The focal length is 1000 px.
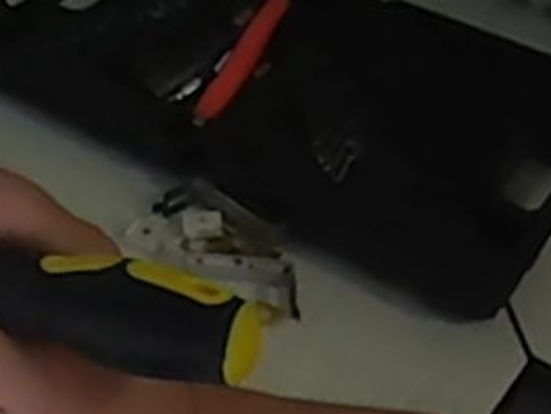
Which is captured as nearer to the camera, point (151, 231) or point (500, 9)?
point (151, 231)

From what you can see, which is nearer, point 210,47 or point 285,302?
point 285,302

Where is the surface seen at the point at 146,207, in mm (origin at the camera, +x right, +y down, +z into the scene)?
(-66, 0, 508)

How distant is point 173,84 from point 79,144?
6.4cm

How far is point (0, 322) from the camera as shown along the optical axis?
274 millimetres

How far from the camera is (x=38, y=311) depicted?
266 mm

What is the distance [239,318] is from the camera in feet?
0.834

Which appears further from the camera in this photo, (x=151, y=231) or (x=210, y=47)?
(x=210, y=47)

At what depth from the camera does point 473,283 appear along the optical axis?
48.0 cm

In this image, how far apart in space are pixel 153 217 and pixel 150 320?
24.0 cm

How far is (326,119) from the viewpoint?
1.763 ft

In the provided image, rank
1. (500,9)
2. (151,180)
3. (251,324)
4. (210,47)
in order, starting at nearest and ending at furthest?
(251,324)
(151,180)
(210,47)
(500,9)

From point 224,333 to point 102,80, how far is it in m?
0.337

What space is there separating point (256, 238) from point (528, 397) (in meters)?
0.146

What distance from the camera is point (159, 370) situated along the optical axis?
0.261m

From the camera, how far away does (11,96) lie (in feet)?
1.850

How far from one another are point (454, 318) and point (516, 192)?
114 millimetres

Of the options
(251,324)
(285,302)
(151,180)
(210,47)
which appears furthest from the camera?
(210,47)

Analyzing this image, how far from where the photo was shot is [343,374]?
46.8 cm

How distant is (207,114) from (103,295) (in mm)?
280

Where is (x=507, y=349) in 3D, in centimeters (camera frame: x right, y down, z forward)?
(10.6, 6.5, 46.7)

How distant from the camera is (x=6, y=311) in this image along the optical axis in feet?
0.890

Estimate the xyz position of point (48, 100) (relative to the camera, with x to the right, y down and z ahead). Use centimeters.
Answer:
(-12.9, -6.1, 56.1)
